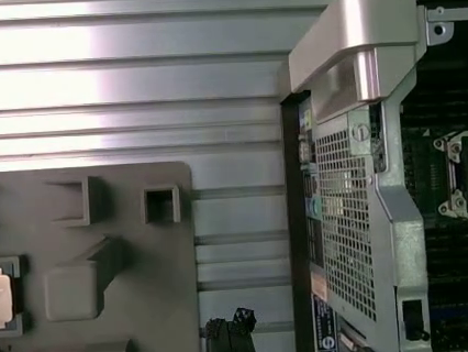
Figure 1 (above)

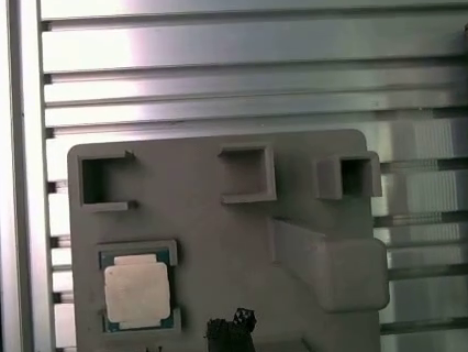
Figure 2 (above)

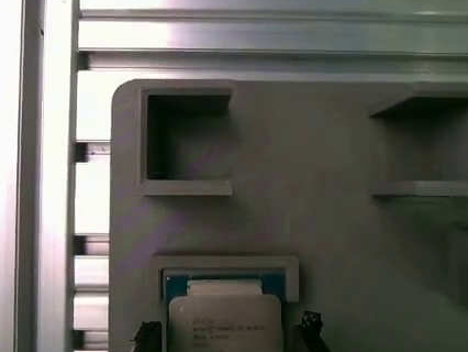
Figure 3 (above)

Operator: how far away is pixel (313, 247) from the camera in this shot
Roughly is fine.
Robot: In this image, the depth of pixel (313, 247) is roughly 184 mm.
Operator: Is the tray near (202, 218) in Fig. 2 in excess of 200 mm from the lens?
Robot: yes
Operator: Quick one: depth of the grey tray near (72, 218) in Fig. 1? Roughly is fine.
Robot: Relative to the camera, the grey tray near (72, 218) in Fig. 1 sits at a depth of 356 mm.
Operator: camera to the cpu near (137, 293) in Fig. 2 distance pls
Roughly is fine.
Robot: The cpu near (137, 293) in Fig. 2 is at a depth of 291 mm.
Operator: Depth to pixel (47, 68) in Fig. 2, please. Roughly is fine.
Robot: The picture puts pixel (47, 68) in Fig. 2 at a depth of 309 mm.
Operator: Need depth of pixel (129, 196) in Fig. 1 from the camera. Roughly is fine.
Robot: Pixel (129, 196) in Fig. 1 is at a depth of 368 mm.
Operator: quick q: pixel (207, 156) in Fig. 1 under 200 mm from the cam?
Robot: no
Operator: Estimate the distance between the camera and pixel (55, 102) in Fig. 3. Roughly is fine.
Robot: Looking through the camera, pixel (55, 102) in Fig. 3 is about 183 mm away.
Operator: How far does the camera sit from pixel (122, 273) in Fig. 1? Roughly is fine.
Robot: The distance from the camera to pixel (122, 273) in Fig. 1 comes out to 366 mm.
